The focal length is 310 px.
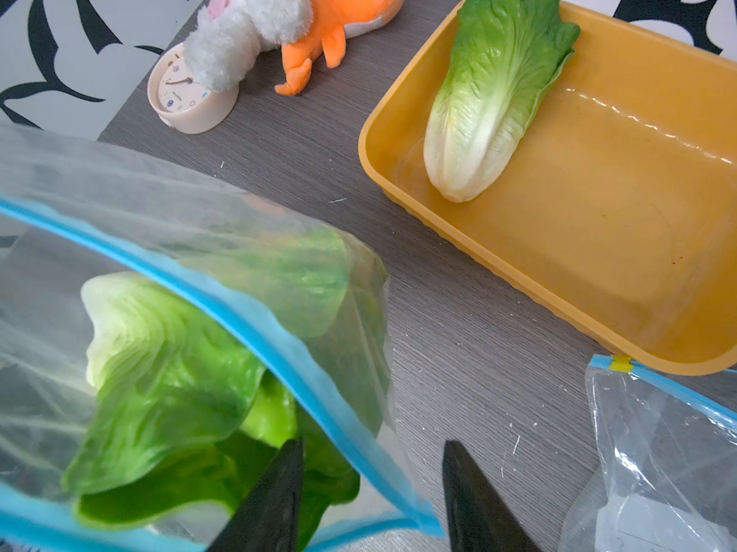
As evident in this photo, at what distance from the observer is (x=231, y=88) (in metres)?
0.438

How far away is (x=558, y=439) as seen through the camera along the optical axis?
27.2 centimetres

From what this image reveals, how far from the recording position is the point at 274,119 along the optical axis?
17.23 inches

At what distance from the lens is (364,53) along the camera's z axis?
0.427 meters

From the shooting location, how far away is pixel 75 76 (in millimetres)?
521

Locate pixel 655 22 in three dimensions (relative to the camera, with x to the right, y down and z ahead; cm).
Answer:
(32.2, -26.5, 33.6)

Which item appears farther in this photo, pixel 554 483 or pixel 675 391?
pixel 554 483

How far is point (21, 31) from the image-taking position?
1.499 feet

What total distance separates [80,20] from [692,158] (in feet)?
2.705

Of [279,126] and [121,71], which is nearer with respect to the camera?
[279,126]

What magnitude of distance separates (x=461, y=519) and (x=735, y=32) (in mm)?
516

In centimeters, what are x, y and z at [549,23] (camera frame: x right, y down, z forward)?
(15.6, -20.3, 26.2)

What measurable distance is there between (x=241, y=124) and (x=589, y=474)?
55.4 cm

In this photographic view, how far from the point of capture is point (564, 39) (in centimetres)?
26.6

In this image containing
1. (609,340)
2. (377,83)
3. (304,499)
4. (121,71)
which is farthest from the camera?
(121,71)

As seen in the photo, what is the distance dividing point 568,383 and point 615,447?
0.054 meters

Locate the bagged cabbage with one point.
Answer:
(166, 383)

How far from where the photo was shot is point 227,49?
0.381m
